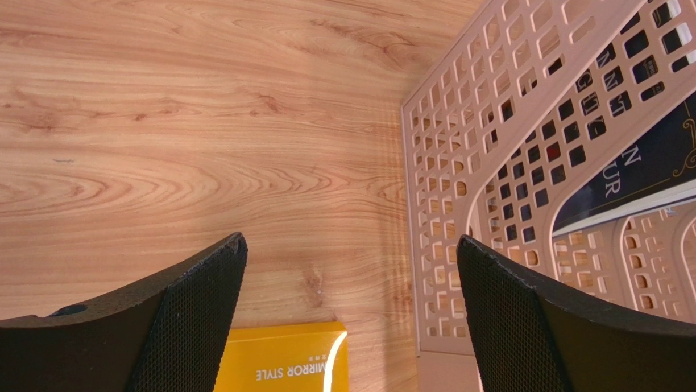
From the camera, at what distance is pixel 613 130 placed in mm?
239

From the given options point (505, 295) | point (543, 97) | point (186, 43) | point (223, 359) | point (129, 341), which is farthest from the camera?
point (186, 43)

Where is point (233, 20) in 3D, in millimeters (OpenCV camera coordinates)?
(-117, -180, 378)

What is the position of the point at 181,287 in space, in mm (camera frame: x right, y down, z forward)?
(-43, 23, 94)

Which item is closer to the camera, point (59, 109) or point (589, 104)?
point (589, 104)

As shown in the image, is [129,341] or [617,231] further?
[617,231]

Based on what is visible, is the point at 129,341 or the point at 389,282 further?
the point at 389,282

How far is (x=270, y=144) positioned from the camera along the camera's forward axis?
1.137ft

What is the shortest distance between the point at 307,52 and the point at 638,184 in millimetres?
315

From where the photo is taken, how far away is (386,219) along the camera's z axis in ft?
1.173

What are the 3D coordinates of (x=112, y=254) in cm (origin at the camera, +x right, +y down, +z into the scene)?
(-17.8, 4.4, 27.8)

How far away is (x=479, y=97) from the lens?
252mm

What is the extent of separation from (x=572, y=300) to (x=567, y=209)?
24.0 cm

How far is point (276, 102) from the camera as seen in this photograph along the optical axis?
36.2cm

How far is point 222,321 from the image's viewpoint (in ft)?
0.401

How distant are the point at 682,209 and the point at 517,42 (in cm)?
26.2

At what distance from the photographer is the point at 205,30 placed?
1.195ft

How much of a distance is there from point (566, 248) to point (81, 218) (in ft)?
1.412

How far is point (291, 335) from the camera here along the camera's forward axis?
27.8 centimetres

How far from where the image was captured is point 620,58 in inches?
9.26

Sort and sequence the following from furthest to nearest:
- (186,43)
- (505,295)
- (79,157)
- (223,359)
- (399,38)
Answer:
(399,38) > (186,43) > (79,157) > (223,359) > (505,295)

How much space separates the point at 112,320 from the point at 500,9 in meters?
0.260

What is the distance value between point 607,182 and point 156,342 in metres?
0.286
